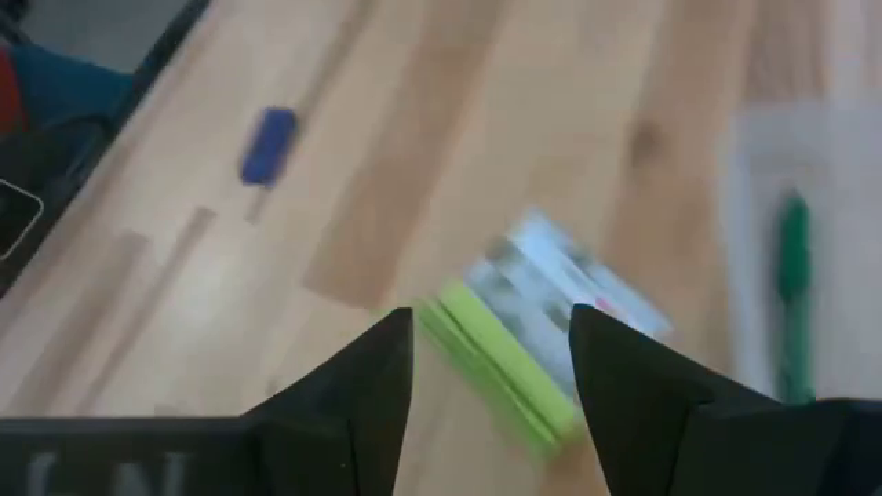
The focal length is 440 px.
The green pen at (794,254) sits 5.7 inches from the gripper's fingertips.
